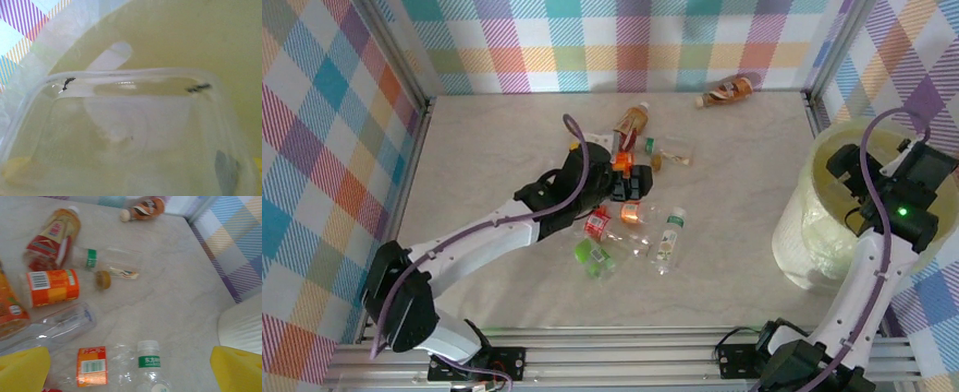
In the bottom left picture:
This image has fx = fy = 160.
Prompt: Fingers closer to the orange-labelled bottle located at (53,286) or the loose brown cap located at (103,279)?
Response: orange-labelled bottle

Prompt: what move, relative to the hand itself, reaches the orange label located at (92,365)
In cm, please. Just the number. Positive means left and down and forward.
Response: 5.1, 11.4, 8.8

